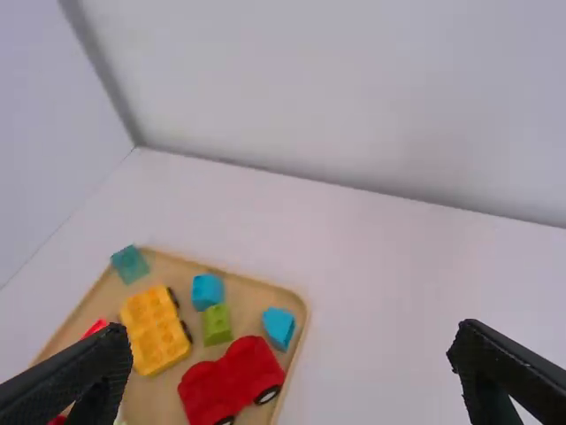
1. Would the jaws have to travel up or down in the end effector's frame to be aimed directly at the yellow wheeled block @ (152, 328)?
Down
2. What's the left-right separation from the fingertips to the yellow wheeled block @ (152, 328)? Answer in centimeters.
Left by 14.8cm
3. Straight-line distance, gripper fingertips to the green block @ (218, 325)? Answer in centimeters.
29.1cm
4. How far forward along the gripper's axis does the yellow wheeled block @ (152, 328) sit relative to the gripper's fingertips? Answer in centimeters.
20.7cm
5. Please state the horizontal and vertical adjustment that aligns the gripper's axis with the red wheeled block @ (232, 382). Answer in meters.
Left by 0.056m; down by 0.212m
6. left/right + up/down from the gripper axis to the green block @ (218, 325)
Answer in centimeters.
Left by 7.6cm; down by 19.1cm
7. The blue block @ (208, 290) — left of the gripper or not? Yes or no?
Yes
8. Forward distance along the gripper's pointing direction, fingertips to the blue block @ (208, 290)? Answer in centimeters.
24.3cm
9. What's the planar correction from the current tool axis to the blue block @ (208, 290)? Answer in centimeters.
Left by 9.3cm; down by 17.5cm
